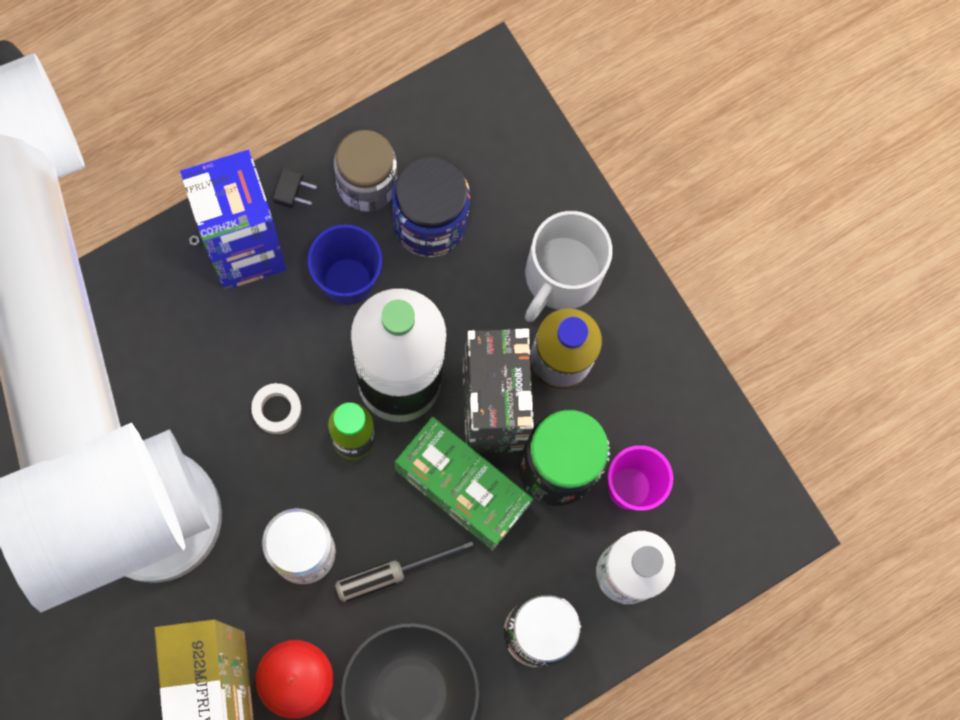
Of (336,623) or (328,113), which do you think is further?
(328,113)

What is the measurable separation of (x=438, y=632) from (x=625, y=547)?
21.3 cm

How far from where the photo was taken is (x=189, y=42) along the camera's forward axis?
273.2 centimetres

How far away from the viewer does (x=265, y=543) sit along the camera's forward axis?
1599mm

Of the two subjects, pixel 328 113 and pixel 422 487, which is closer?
pixel 422 487

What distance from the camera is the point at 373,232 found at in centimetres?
179.2

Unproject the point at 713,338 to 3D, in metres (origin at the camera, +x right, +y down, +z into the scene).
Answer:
(0.379, -0.035, 2.670)

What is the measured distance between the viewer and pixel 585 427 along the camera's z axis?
63.33 inches

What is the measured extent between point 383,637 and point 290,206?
1.556ft

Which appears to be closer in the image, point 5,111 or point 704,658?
point 5,111

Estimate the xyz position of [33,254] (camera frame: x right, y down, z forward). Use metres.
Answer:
(-0.352, -0.083, 1.298)

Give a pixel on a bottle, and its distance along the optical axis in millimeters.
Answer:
(565, 348), 1652 millimeters

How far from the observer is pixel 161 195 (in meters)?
2.677

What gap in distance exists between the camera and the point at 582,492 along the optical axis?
1650 millimetres

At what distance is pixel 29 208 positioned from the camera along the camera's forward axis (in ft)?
4.337

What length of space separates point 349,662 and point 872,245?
1401 millimetres

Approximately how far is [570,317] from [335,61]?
1.231 meters

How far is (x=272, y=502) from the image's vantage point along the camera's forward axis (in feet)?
5.671
